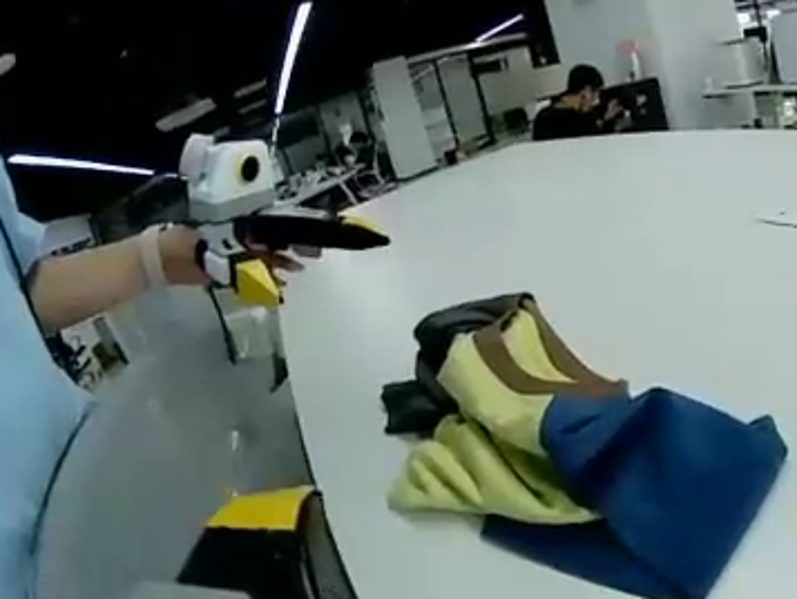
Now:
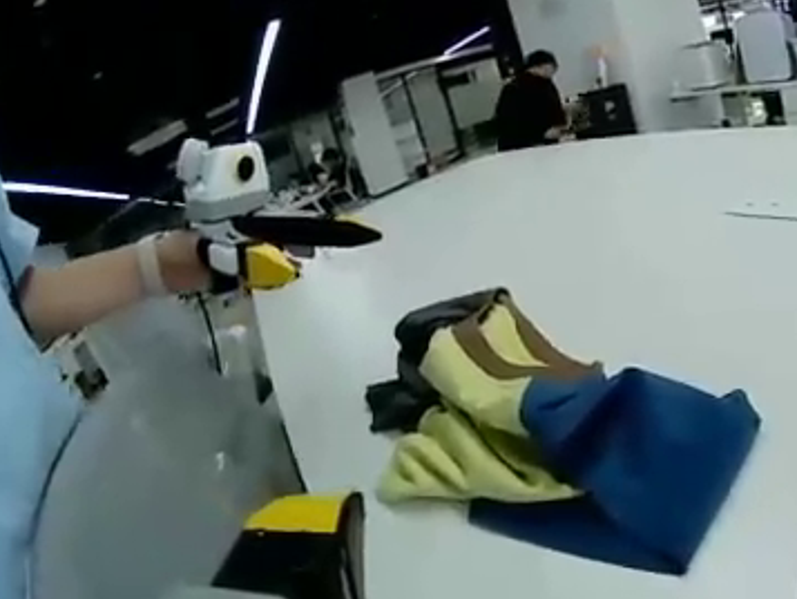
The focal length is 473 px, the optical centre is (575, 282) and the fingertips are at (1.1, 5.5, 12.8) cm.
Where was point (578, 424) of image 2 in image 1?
[599, 448]
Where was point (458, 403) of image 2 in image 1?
[477, 416]
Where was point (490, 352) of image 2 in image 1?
[511, 363]
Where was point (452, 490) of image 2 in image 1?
[466, 504]
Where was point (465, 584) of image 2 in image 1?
out of view
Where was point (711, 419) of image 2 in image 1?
[736, 445]
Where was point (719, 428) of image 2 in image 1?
[745, 455]
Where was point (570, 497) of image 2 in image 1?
[587, 521]
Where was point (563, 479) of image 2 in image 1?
[581, 502]
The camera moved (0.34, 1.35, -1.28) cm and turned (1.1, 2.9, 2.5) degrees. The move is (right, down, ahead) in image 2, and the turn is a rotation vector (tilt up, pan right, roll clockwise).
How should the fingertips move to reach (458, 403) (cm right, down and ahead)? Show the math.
In image 1: (477, 416)
Lens distortion: small
With the camera's turn undone = (477, 416) rotated by (-1.1, -2.9, -2.5) degrees = (457, 432)
Shift in y = 432 - 403 = 29 px
Pixels from centre = 432 - 282 = 150 px
Depth = (focal length · move down - pixels from centre · move ahead) / shift = (473 · 1.35 - 150 · (-1.28)) / 29 = (638.55 - (-192)) / 29 = 830.55 / 29 = 28.6 cm
Right of the camera ≈ -7.4 cm
Down from the camera ≈ 7.6 cm
From the fingertips = (right, down, depth) - fingertips = (-7.4, 7.6, 28.6) - (1.1, 5.5, 12.8) = (-8.5, 2.1, 15.8) cm
Would closing now pinch that exact spot? no
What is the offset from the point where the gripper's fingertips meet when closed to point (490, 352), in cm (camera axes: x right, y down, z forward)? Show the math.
In image 1: (511, 363)
Lens distortion: small
With the camera's turn undone = (511, 363) rotated by (-1.1, -2.9, -2.5) degrees = (490, 376)
Shift in y = 376 - 352 = 24 px
Pixels from centre = 376 - 282 = 94 px
Depth = (focal length · move down - pixels from centre · move ahead) / shift = (473 · 1.35 - 94 · (-1.28)) / 24 = (638.55 - (-120.32)) / 24 = 758.87 / 24 = 31.6 cm
Right of the camera = (x - centre x) · depth / focal length = (490 - 575) · 31.6 / 473 = -5.7 cm
Down from the camera = (y - centre y) · depth / focal length = (352 - 282) · 31.6 / 473 = 4.7 cm
From the fingertips = (right, down, depth) - fingertips = (-5.7, 4.7, 31.6) - (1.1, 5.5, 12.8) = (-6.8, -0.8, 18.8) cm
Would closing now pinch that exact spot? no
